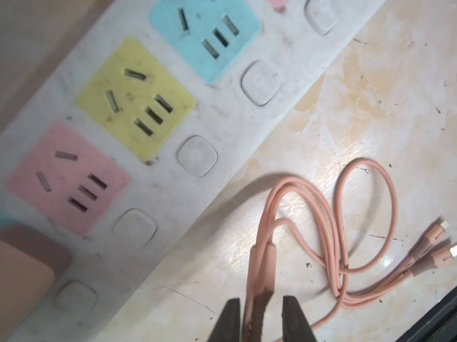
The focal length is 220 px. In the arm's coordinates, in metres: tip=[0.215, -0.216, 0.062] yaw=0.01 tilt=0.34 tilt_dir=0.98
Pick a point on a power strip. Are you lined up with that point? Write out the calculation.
Power strip: at (246, 90)
Spot straight below the gripper: (257, 313)
Gap right in the image ~ -0.001 m
Gap up in the image ~ 0.089 m
Image right, in the arm's axes = (cos(yaw), sin(yaw)) = (cos(0.01), sin(0.01)) = (1.000, 0.010)
Image up, in the arm's axes = (-sin(yaw), cos(yaw)) = (-0.010, 1.000)
Move = gap right * image right + gap up * image up = -0.001 * (1.000, 0.010) + 0.089 * (-0.010, 1.000) = (-0.002, 0.089) m
Goal = tip + move = (0.215, -0.216) + (-0.002, 0.089) = (0.213, -0.127) m
Length of the move = sqrt((-0.002)**2 + 0.089**2) = 0.089 m
Lined up (within 0.02 m)? 0.089 >= 0.02, so no
